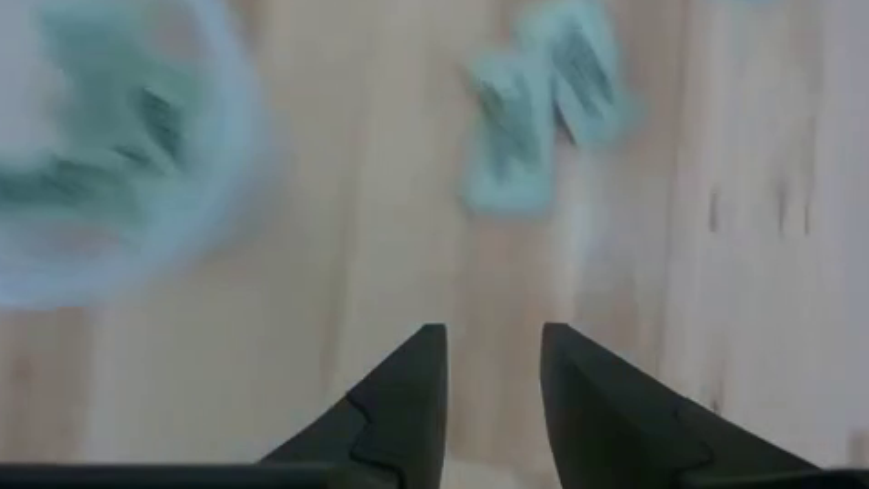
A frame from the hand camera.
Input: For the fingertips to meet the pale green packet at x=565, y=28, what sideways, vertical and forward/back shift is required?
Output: right 3.9 cm; up 5.4 cm; forward 15.0 cm
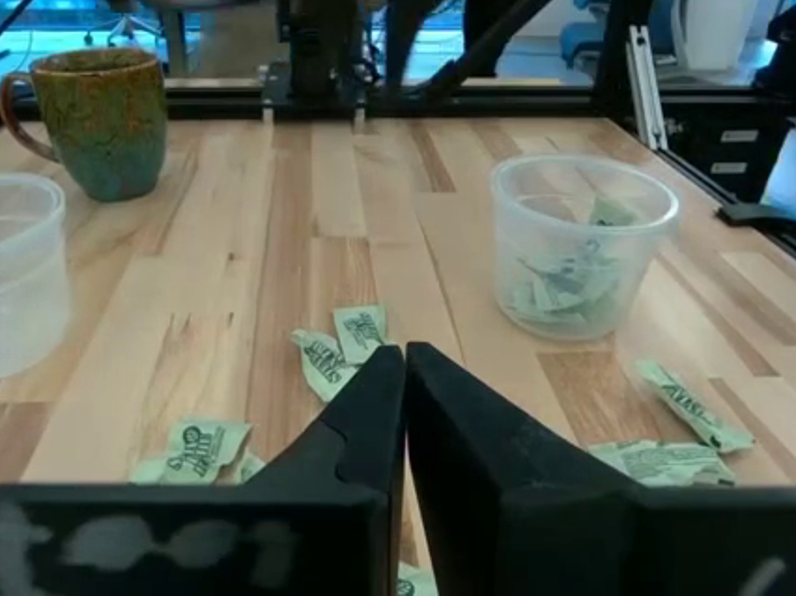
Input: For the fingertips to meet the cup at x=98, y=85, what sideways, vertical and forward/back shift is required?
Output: left 21.1 cm; up 2.8 cm; forward 39.2 cm
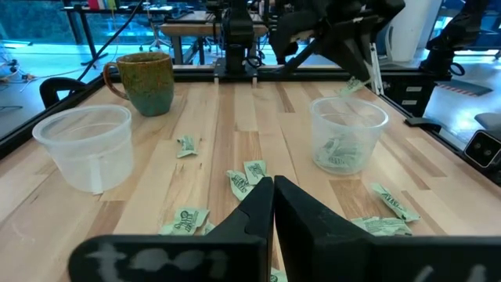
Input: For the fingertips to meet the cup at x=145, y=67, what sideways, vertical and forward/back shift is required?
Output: left 21.1 cm; up 2.8 cm; forward 39.2 cm
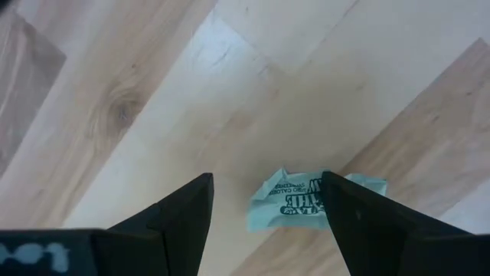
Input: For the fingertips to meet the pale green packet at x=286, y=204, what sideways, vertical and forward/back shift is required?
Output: right 0.9 cm; down 1.3 cm; forward 0.4 cm
